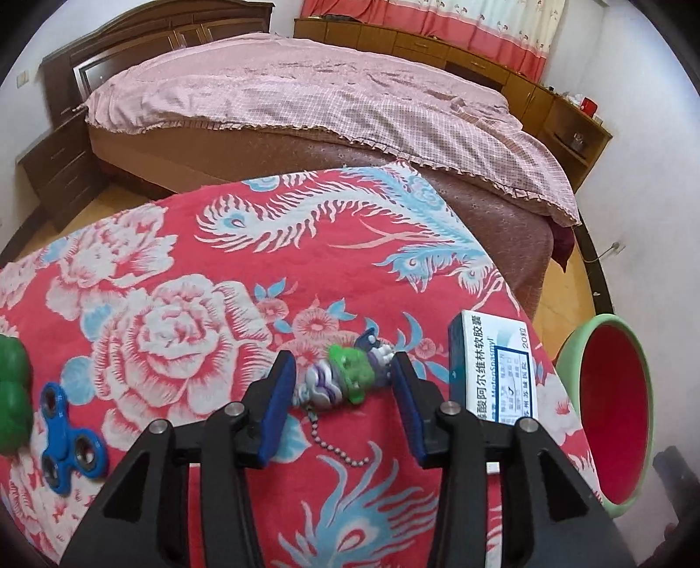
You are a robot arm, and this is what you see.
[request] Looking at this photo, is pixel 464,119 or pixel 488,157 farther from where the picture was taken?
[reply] pixel 464,119
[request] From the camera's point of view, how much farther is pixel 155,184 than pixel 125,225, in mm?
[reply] approx. 600 millimetres
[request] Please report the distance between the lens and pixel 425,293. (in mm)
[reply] approx. 165 millimetres
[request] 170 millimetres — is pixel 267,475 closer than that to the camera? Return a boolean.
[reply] true
